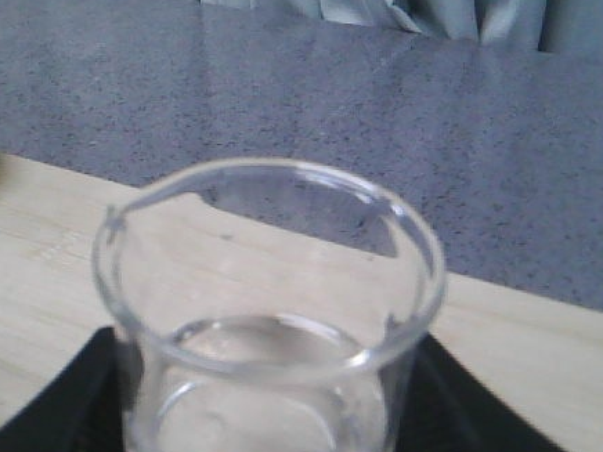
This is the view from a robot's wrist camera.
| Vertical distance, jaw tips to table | 54 mm |
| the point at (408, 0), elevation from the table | 26 mm |
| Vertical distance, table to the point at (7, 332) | 0 mm |
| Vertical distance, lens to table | 137 mm |
